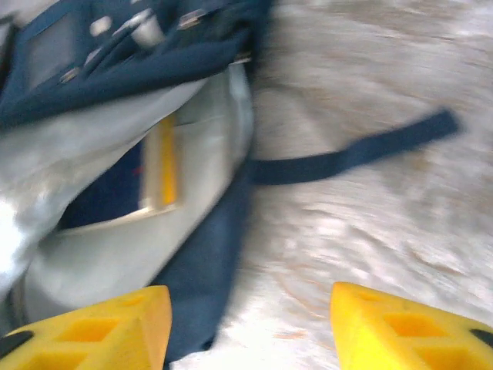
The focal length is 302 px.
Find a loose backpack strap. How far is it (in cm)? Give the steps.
Location: (362, 150)
Edge pixels: (253, 180), (459, 123)
Size in the image = √((459 − 253)² + (180 − 123)²) = 214 px
Actual size ≈ 17.1 cm
Distance = focal length × actual size / size in the image = 302 × 17.1 / 214 = 24.1 cm
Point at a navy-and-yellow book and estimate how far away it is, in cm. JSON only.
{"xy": [122, 193], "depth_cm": 26.9}
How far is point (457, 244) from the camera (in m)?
0.209
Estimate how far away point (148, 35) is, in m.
0.279
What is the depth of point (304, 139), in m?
0.273
